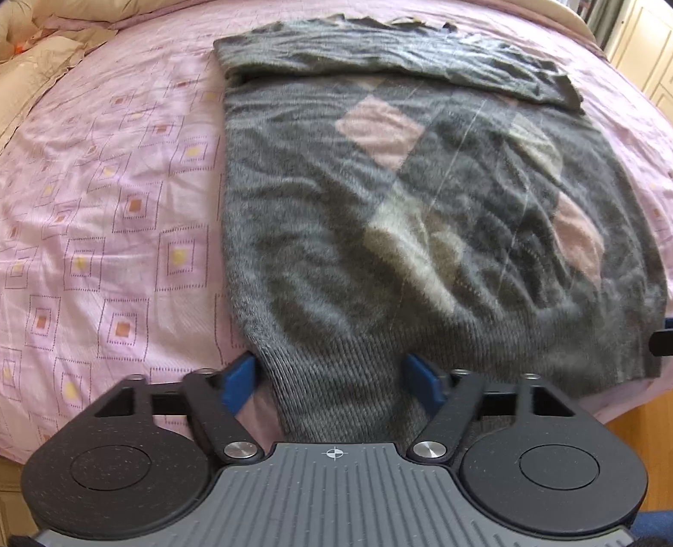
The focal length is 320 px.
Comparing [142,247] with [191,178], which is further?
[191,178]

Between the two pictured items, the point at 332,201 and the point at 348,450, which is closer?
the point at 348,450

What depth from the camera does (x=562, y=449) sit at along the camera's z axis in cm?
5.0

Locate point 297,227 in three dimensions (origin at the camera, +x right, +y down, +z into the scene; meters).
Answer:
(-0.022, -0.026, 0.179)

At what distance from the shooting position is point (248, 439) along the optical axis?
0.209ft

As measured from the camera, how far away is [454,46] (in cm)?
30.1

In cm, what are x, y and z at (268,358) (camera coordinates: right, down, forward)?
(-3.2, 4.0, 14.3)

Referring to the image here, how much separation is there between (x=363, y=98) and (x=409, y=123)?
4.7 cm

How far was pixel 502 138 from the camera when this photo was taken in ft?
0.73

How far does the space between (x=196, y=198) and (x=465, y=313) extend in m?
0.18

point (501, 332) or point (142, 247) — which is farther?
point (142, 247)

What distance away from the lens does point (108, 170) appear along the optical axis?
0.21 metres

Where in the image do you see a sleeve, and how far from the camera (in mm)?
[381, 56], 257 mm

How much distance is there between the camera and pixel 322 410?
0.14m

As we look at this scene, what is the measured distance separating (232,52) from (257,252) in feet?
0.85

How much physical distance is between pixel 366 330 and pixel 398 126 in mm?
157

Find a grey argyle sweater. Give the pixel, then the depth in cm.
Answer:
(338, 236), 17.8 cm

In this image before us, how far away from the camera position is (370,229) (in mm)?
176

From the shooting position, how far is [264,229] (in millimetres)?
178
